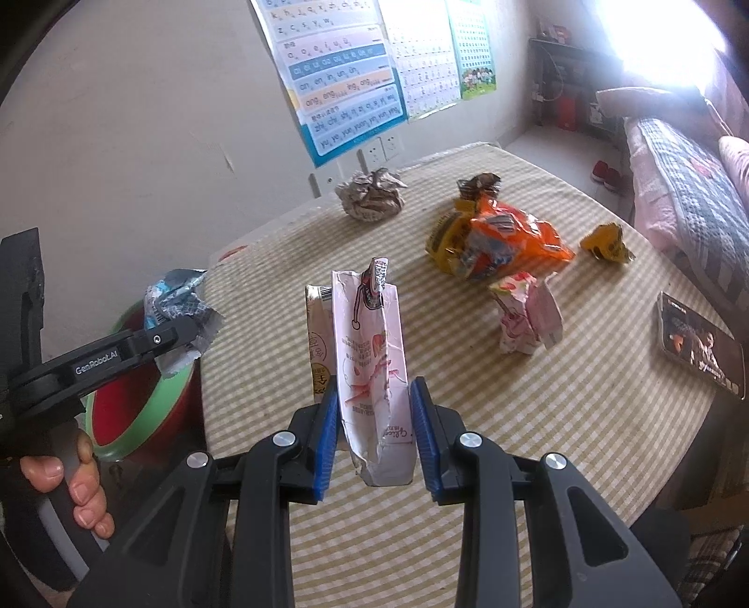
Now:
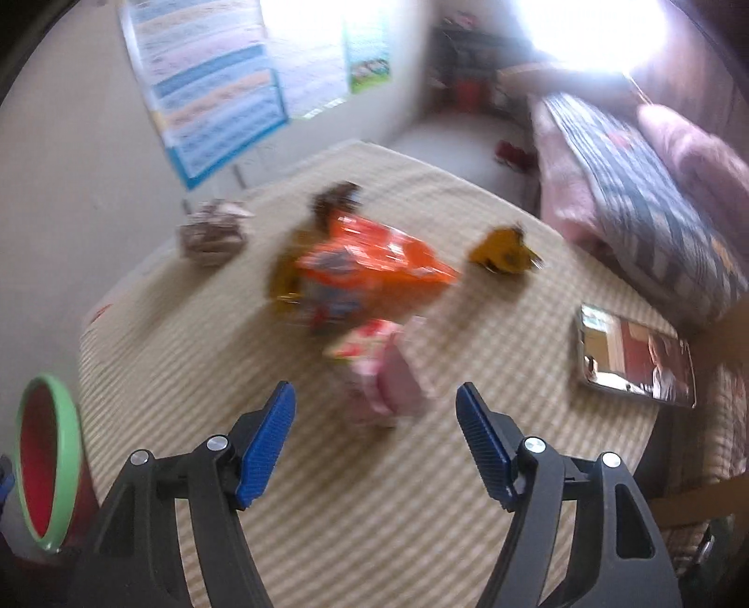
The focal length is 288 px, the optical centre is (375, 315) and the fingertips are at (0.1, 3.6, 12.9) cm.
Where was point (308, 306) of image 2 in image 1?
[474, 253]
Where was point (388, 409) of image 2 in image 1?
[535, 333]
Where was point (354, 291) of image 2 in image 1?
[512, 247]
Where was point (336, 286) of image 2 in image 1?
[501, 240]
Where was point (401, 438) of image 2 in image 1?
[534, 363]
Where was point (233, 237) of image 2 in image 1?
[392, 201]
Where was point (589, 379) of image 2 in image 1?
[666, 350]
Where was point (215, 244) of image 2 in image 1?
[376, 204]
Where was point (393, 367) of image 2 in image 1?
[539, 305]
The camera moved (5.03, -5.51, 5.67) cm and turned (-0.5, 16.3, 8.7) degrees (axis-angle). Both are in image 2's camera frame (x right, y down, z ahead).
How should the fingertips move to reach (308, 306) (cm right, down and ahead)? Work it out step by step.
Match in image 1: (474, 253)
Lens distortion: too large to triangulate
Depth by eye ~ 18.5 cm
Right of the camera = (x - centre x) * depth / focal length = (308 - 375) * 18.5 / 288 = -4.3 cm
Down from the camera = (y - centre y) * depth / focal length = (306 - 315) * 18.5 / 288 = -0.6 cm
Offset = (right, down, depth) - fingertips = (-4.3, -0.6, 18.5) - (0.1, 3.6, 12.9) = (-4.4, -4.2, 5.6) cm
Between the fingers? no
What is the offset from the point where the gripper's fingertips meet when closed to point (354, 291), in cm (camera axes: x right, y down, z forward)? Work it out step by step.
Match in image 1: (512, 247)
Lens distortion: too large to triangulate
Depth by eye ~ 17.5 cm
Right of the camera = (x - centre x) * depth / focal length = (354 - 375) * 17.5 / 288 = -1.3 cm
Down from the camera = (y - centre y) * depth / focal length = (291 - 315) * 17.5 / 288 = -1.5 cm
Offset = (right, down, depth) - fingertips = (-1.3, -1.5, 17.5) - (0.1, 3.6, 12.9) = (-1.4, -5.1, 4.6) cm
Between the fingers? no
